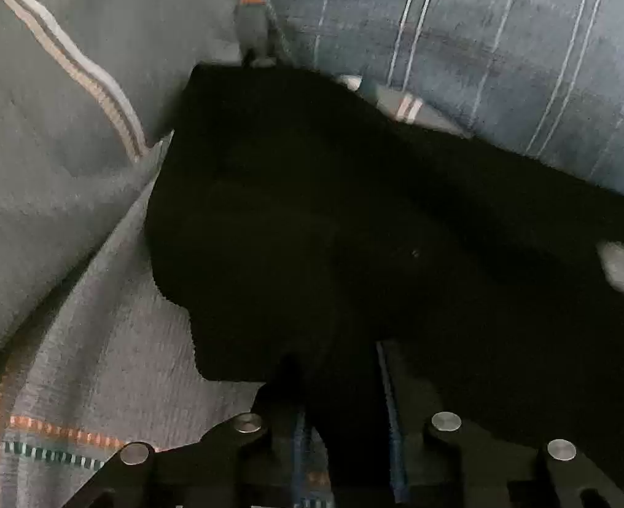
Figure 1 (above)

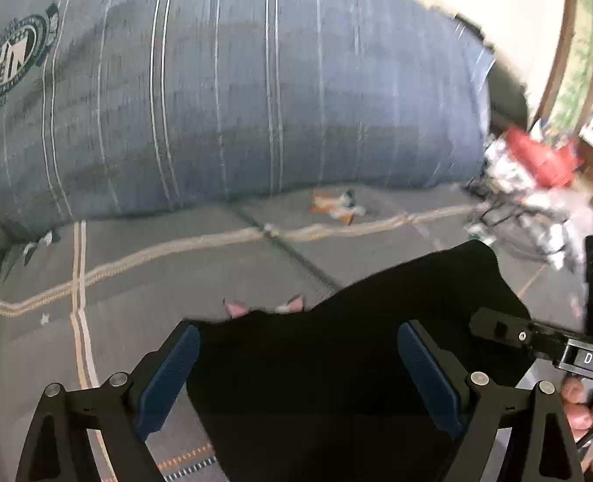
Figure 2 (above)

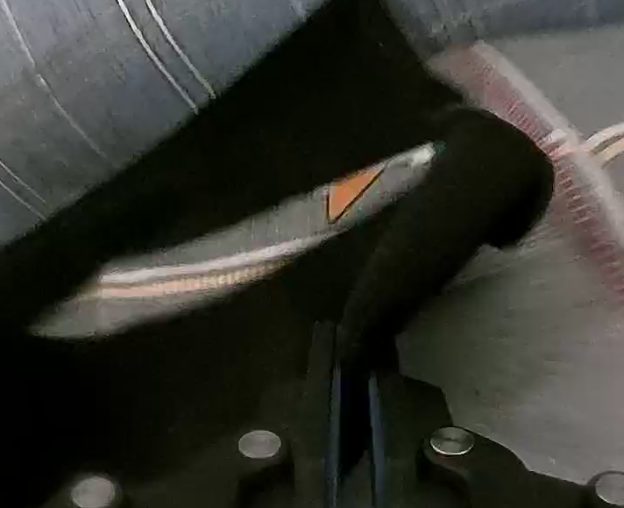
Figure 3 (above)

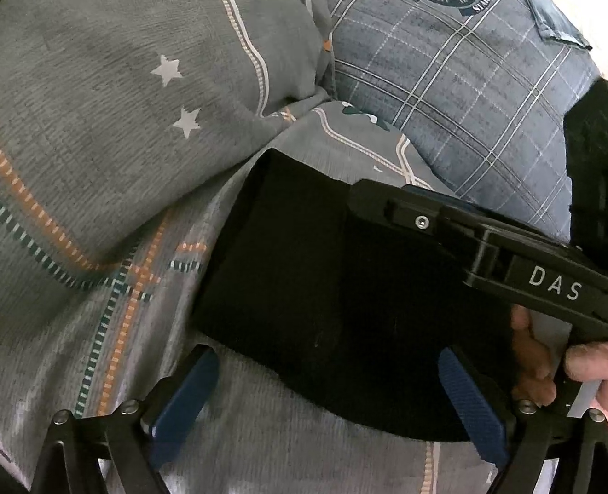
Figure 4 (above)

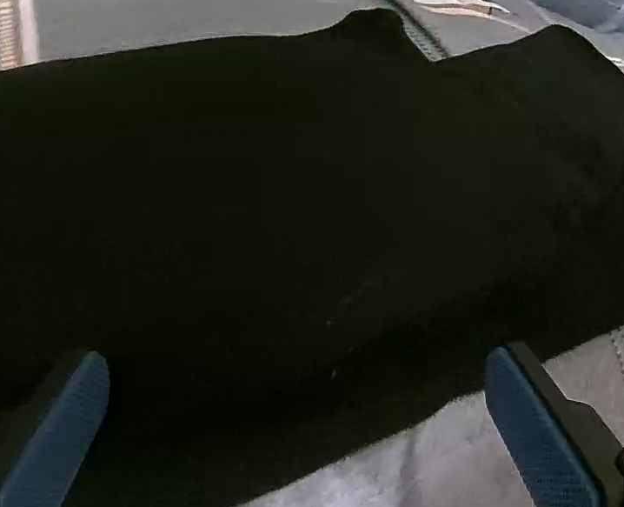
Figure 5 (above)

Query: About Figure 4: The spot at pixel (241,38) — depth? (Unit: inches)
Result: 6.8 inches
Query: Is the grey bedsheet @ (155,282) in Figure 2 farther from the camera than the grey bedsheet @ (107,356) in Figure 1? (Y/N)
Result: Y
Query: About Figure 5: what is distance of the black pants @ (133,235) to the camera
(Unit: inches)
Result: 6.0 inches
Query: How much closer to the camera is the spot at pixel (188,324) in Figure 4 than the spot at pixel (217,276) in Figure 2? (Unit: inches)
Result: 5.2 inches
